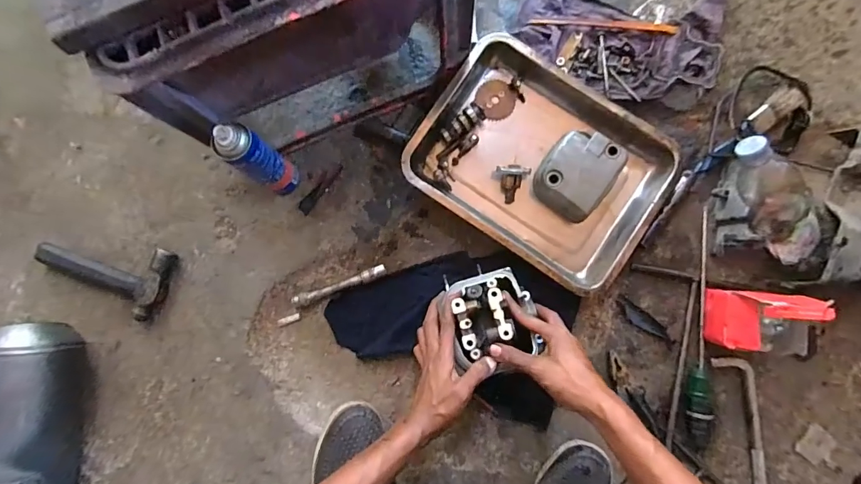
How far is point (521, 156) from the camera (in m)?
0.588
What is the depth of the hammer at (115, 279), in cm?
62.0
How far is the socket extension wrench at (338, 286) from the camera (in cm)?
63.0
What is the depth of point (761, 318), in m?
0.506
